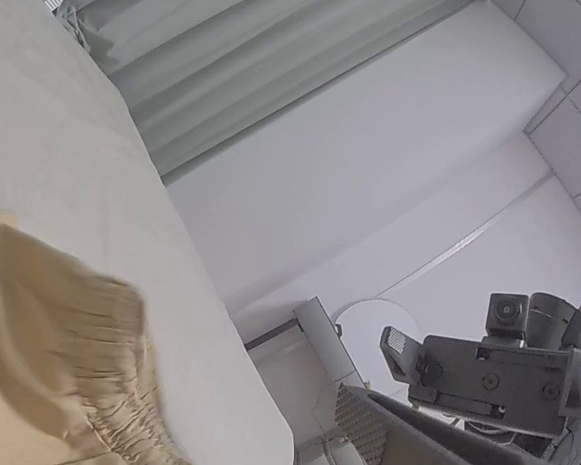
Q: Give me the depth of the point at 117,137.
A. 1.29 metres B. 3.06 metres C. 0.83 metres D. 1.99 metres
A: C
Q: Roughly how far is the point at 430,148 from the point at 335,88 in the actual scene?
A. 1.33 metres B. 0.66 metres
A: B
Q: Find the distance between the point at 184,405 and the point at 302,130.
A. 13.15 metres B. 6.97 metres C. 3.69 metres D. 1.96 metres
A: D
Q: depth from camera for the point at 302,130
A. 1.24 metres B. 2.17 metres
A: B
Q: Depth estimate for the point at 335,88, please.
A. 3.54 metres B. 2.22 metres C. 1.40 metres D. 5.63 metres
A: B
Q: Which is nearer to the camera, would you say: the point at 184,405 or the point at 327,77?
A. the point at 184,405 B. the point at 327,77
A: A
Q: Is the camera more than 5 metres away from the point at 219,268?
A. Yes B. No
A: B
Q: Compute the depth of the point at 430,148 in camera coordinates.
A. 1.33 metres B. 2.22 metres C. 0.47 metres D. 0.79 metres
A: B
